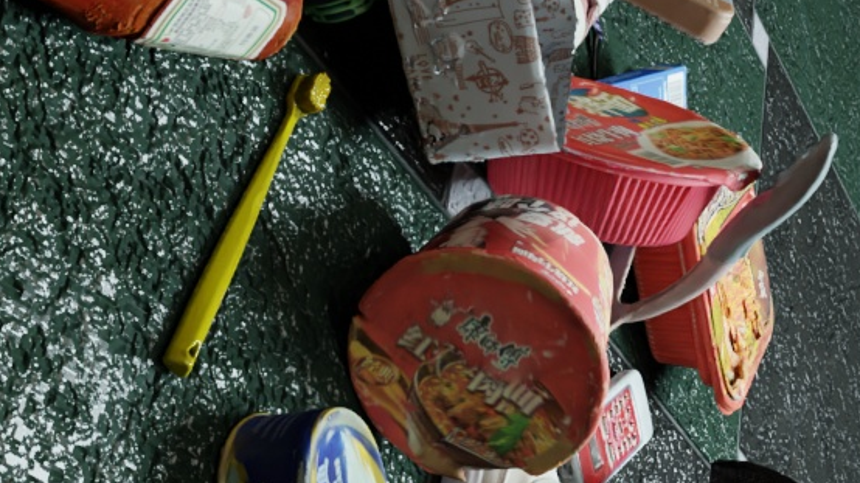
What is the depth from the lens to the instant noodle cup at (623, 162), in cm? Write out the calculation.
Edges: (486, 177), (761, 164)
Physical span across the line of sight ≈ 17.5 cm
Span in pixels = √((761 − 486)² + (177 − 164)²) = 275 px
Focal length ≈ 1420 px
Distance from the camera = focal length × physical span / span in pixels = 1420 × 17.5 / 275 = 90.4 cm
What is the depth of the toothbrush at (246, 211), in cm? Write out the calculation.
Edges: (319, 72), (174, 373)
Physical span across the line of sight ≈ 15.9 cm
Span in pixels = √((319 − 174)² + (373 − 72)²) = 334 px
Distance from the camera = focal length × physical span / span in pixels = 1420 × 15.9 / 334 = 67.6 cm
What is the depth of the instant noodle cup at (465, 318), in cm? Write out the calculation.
Edges: (493, 197), (493, 468)
Physical span across the line of sight ≈ 14.7 cm
Span in pixels = 468 − 197 = 271 px
Distance from the camera = focal length × physical span / span in pixels = 1420 × 14.7 / 271 = 77.0 cm
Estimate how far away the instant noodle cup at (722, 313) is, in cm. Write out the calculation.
Edges: (712, 199), (742, 407)
Physical span across the line of sight ≈ 16.6 cm
Span in pixels = √((742 − 712)² + (407 − 199)²) = 210 px
Distance from the camera = focal length × physical span / span in pixels = 1420 × 16.6 / 210 = 112.2 cm
